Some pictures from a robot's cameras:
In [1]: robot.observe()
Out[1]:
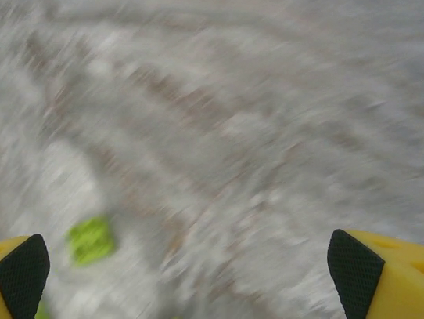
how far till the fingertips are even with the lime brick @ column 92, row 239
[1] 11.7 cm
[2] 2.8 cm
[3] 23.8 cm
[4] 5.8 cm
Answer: [1]
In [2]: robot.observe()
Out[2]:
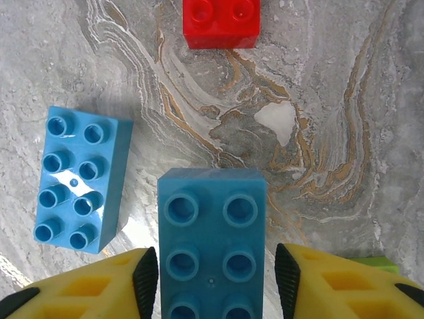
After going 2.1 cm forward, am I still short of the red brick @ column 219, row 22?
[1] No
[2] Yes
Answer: [2]
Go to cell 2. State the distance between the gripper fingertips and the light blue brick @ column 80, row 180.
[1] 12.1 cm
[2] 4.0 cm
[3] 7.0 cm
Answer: [3]
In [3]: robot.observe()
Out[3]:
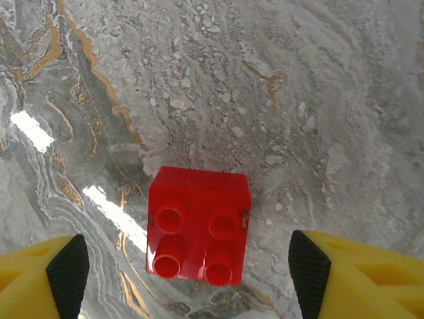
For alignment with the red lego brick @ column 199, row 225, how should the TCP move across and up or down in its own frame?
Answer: Right: 0.4 cm, up: 0.5 cm.
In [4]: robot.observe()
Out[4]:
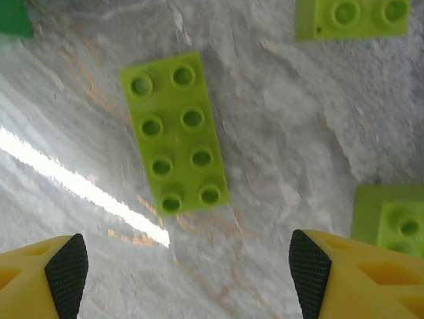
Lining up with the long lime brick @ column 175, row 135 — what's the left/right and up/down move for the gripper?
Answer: Left: 0.4 cm, up: 1.9 cm.
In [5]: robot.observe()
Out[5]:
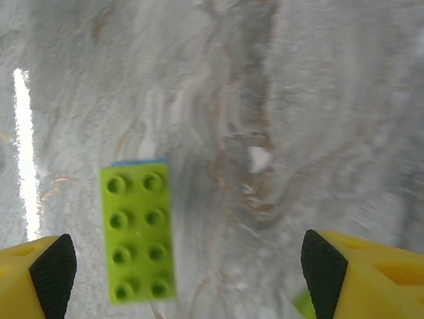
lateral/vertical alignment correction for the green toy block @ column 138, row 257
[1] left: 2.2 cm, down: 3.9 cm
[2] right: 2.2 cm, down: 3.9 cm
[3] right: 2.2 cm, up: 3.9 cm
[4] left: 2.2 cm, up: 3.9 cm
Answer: [1]
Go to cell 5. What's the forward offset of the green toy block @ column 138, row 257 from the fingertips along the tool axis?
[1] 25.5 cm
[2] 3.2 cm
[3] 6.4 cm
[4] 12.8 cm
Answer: [2]
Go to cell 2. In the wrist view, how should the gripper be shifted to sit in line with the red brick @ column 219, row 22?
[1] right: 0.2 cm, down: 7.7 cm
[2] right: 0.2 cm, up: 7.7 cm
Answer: [2]
